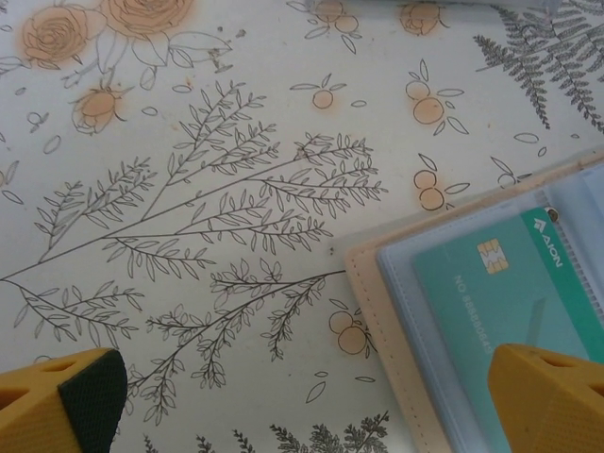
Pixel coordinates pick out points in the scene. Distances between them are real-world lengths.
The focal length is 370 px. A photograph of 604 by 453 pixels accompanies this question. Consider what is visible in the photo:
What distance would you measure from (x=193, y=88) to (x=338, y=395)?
0.429 ft

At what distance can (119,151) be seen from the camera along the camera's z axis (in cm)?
14.5

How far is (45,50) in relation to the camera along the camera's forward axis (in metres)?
0.153

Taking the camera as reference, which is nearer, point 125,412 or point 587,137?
point 125,412

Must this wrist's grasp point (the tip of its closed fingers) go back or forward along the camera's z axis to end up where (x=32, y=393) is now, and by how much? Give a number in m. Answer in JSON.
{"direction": "back", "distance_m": 0.025}

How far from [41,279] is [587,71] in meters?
0.234

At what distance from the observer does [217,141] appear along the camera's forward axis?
14.7 centimetres

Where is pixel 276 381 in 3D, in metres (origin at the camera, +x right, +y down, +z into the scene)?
(-0.008, 0.055, 0.131)

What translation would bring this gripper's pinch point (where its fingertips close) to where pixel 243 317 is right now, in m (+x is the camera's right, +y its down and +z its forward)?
(-0.022, -0.002, 0.041)

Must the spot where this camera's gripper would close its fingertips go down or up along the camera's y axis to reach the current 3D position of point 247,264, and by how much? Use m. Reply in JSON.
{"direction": "up", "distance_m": 0.021}

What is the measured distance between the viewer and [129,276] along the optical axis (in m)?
0.137

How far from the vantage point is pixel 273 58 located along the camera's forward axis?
15.4 centimetres

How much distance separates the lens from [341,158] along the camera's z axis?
147mm

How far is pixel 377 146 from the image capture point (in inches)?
5.82

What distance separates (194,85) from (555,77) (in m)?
0.151

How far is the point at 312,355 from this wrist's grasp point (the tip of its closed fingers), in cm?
4.1

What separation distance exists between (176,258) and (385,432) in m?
0.097

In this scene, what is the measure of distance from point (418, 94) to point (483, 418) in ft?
0.409

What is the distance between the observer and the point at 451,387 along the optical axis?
0.428 feet

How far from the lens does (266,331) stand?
0.134 meters

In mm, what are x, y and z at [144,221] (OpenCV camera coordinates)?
(-58, -2, 141)

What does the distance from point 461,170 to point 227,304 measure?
0.343 feet

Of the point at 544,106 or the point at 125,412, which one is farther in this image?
the point at 544,106

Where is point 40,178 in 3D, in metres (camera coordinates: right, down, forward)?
(-0.100, -0.019, 0.143)
